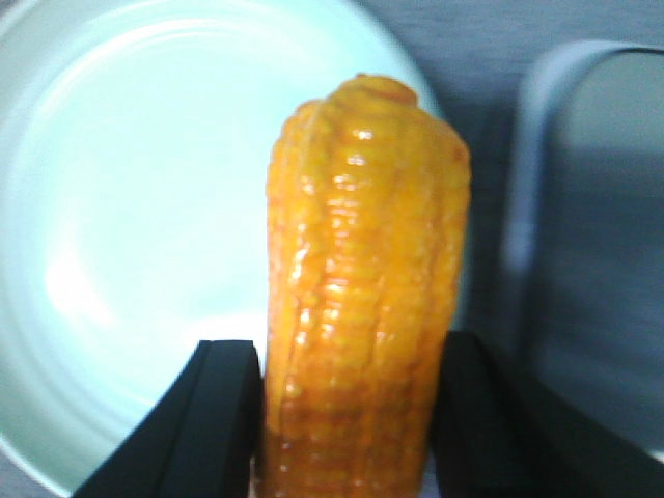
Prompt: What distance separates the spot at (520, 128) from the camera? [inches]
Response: 7.0 in

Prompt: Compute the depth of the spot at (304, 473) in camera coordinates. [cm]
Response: 10.1 cm

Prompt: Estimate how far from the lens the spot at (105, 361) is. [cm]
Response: 19.9 cm

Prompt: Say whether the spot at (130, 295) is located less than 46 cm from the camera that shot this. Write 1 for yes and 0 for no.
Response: 1

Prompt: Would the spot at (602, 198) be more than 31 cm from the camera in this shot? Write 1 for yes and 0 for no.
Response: 0

